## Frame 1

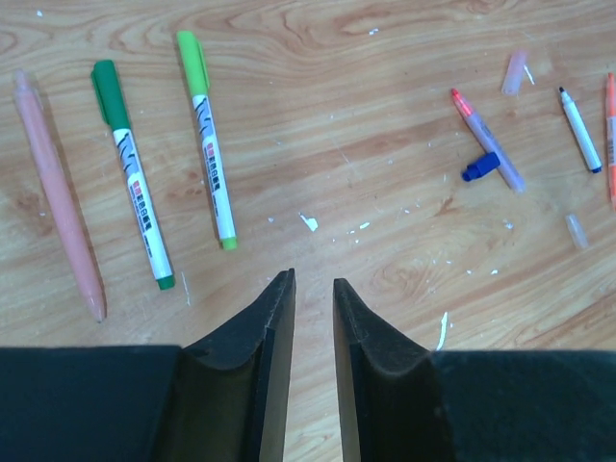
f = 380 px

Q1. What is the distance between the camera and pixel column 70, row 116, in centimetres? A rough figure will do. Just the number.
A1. 22

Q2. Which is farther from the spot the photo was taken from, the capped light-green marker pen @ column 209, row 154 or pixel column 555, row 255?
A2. pixel column 555, row 255

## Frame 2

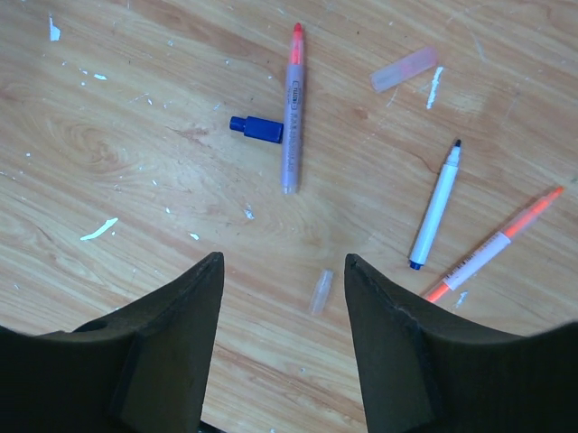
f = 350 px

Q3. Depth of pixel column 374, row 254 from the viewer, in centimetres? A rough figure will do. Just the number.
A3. 24

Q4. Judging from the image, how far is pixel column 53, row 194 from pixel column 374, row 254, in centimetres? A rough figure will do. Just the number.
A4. 23

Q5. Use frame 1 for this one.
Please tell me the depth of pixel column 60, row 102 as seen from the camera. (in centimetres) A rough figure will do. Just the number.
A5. 22

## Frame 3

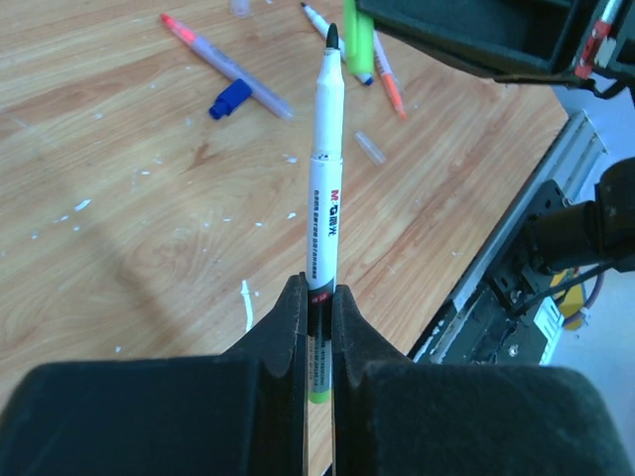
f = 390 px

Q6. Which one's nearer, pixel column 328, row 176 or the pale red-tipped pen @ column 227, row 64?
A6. pixel column 328, row 176

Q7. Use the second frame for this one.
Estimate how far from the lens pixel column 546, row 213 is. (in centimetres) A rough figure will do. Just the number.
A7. 23

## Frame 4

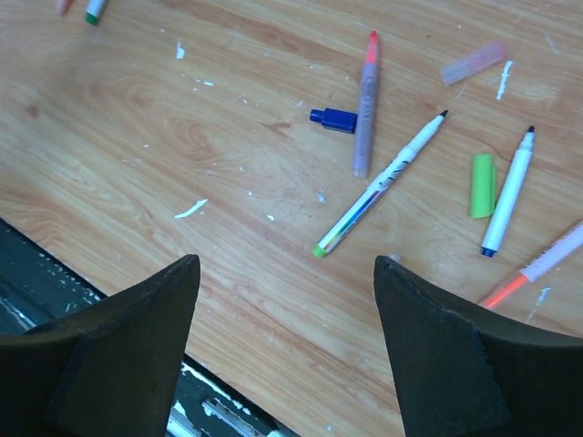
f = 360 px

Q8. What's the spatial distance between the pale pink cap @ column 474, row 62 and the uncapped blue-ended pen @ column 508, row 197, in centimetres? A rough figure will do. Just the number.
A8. 9

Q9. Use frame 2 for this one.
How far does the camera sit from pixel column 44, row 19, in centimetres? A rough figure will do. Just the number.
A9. 23

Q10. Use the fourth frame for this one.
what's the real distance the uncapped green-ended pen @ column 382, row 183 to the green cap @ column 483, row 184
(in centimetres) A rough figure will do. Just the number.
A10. 6

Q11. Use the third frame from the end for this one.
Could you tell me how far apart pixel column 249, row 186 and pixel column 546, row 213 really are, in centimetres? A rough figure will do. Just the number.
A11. 20

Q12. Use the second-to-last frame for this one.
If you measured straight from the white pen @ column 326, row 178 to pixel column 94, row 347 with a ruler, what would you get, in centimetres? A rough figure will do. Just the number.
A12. 16

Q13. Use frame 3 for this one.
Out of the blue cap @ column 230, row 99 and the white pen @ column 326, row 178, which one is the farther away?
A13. blue cap

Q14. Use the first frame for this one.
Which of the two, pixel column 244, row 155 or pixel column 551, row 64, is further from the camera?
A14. pixel column 551, row 64

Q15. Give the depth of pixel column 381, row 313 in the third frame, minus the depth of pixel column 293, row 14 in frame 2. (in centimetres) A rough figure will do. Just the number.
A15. 7

